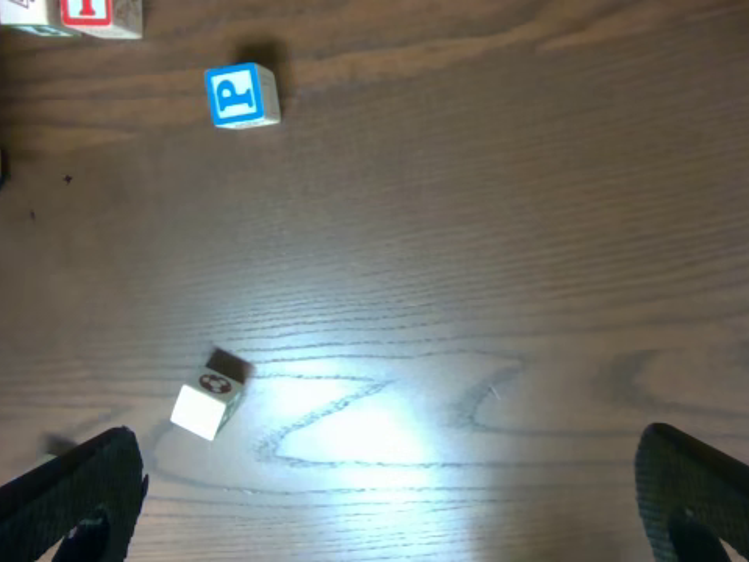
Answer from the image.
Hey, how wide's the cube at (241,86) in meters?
~0.037 m
